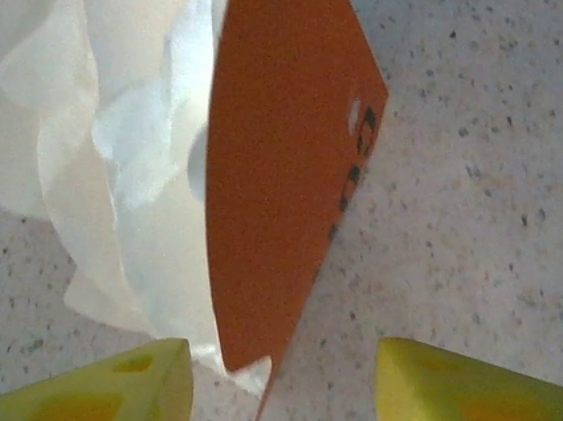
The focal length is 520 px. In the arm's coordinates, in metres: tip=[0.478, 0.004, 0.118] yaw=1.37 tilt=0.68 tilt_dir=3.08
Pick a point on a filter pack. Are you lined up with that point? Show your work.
Filter pack: pixel (286, 142)
Where the gripper would land, going straight down: (314, 322)
Offset right in the picture ≈ 0.000 m
Offset up in the picture ≈ 0.044 m
Picture right, in the arm's axes = (cos(yaw), sin(yaw)) = (cos(1.37), sin(1.37)) = (0.199, 0.980)
Picture up, in the arm's axes = (-sin(yaw), cos(yaw)) = (-0.980, 0.199)
Move = offset right * picture right + offset up * picture up = 0.000 * (0.199, 0.980) + 0.044 * (-0.980, 0.199) = (-0.043, 0.009) m
Target = tip + move = (0.478, 0.004) + (-0.043, 0.009) = (0.435, 0.013) m
Distance to move = sqrt((-0.043)^2 + 0.009^2) = 0.044 m
Lined up (within 0.02 m)? 0.044 >= 0.02, so no
